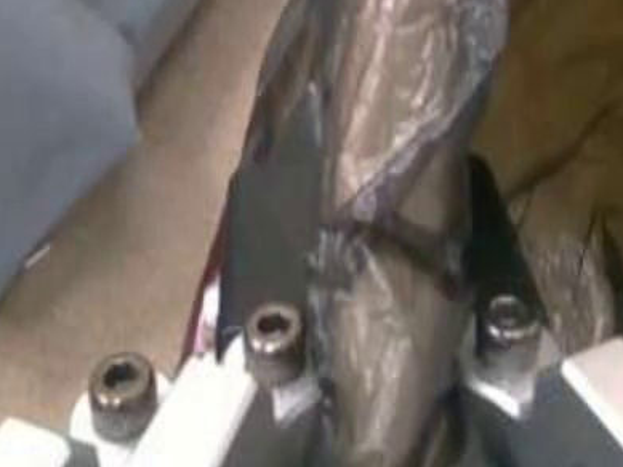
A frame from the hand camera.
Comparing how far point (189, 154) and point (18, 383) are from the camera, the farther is point (189, 154).
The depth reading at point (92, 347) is 541 millimetres.
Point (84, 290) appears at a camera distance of 565 millimetres.
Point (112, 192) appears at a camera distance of 611 millimetres.
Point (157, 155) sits 632 millimetres from the camera.
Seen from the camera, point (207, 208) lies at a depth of 607 millimetres.
